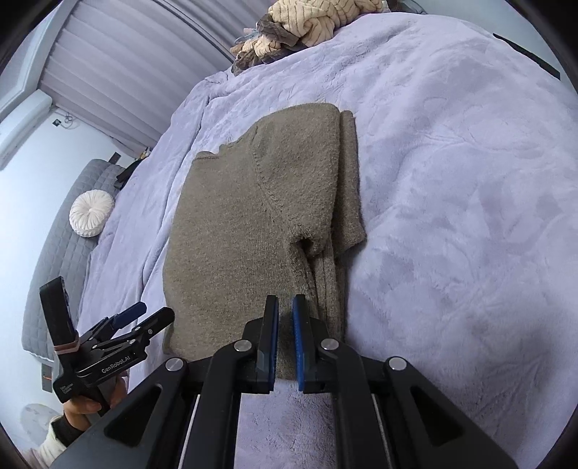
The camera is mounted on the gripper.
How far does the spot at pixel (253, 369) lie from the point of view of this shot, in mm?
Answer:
68
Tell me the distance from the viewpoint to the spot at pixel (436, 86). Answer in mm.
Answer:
114
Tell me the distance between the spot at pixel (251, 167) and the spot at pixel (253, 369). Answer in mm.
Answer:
184
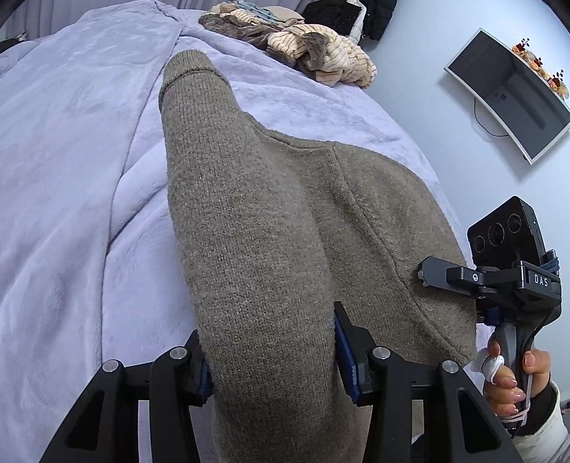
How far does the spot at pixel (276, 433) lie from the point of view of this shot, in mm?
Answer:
61
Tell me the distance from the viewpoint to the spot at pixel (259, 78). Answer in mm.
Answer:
461
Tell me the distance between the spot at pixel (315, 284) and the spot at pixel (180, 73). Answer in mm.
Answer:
123
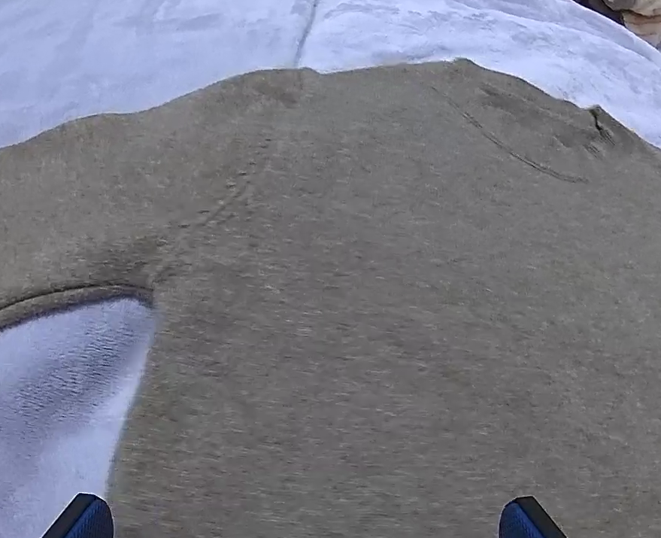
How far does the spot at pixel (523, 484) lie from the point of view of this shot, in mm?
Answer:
141
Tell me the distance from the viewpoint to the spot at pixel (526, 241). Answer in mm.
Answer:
215
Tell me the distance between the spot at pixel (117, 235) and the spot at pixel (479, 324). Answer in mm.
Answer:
152
